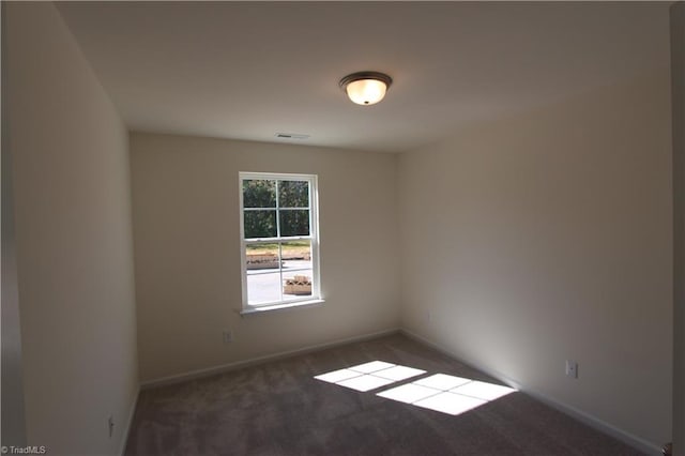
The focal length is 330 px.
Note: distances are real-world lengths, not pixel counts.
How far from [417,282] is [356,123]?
2166 mm

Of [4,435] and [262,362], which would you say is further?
[262,362]

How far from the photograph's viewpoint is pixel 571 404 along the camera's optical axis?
2.51 metres

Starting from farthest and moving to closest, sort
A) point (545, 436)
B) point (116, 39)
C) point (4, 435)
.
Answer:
1. point (545, 436)
2. point (116, 39)
3. point (4, 435)

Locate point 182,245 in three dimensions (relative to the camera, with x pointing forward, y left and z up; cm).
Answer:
(324, 159, -18)

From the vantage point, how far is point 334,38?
1.53 m

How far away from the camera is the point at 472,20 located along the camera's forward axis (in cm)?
142

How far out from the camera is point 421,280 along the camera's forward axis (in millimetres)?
4074

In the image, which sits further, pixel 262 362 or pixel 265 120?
pixel 262 362

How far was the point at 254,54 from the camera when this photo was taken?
5.46 feet

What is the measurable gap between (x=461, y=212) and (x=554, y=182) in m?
0.99

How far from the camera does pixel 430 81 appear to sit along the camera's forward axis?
2057mm

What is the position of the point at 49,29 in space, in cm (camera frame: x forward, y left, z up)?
(125, 112, 76)

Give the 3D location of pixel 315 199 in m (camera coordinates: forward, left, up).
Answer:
(3.93, 0.33, 0.34)

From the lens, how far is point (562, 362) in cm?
257

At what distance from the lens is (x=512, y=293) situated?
2951 millimetres

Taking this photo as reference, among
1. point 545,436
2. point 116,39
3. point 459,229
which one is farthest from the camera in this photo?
point 459,229

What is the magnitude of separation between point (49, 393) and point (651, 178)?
3.22 m

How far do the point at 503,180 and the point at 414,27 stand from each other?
196 cm

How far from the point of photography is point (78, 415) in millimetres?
1415

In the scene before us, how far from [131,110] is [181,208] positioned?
3.39 ft

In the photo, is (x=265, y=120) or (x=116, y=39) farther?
(x=265, y=120)

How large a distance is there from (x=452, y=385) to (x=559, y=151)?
7.23 ft
